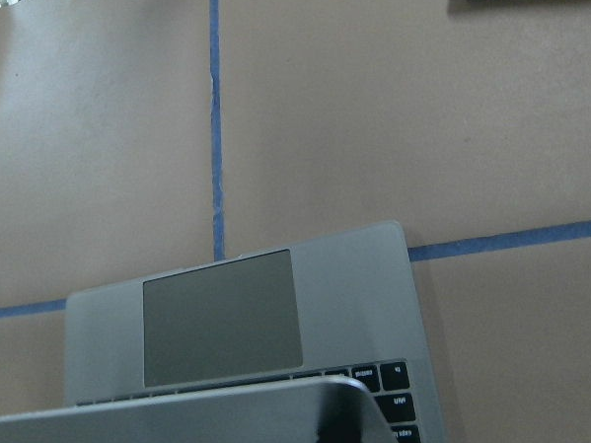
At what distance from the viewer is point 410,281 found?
302 millimetres

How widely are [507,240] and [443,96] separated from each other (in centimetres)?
11.6

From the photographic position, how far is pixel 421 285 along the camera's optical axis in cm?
30.7

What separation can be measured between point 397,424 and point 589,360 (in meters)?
0.118

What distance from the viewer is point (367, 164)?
1.132ft

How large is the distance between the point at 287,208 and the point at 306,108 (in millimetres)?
87

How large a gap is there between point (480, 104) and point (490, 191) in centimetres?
6.6

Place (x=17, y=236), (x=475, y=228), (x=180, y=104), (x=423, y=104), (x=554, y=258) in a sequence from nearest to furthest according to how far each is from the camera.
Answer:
(x=554, y=258) < (x=475, y=228) < (x=423, y=104) < (x=180, y=104) < (x=17, y=236)

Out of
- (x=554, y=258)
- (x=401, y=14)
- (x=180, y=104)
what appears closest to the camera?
(x=554, y=258)

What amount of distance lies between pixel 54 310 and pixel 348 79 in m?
0.337

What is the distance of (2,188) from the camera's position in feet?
1.641

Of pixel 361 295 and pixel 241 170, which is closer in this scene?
pixel 361 295

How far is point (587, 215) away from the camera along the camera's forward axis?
0.921 ft

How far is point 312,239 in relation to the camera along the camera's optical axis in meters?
0.337

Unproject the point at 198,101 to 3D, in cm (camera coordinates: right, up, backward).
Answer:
(-9.0, 11.2, -42.6)

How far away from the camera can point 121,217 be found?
0.424 m

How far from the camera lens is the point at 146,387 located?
35.7 cm

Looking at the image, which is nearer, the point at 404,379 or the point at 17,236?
the point at 404,379

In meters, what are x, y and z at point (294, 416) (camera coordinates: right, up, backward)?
(0.000, -0.058, -0.136)

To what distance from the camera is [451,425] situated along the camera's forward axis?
0.913 ft

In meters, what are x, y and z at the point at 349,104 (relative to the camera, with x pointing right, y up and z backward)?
(0.043, 0.094, -0.365)

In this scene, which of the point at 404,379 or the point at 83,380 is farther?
the point at 83,380

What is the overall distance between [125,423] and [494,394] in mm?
217
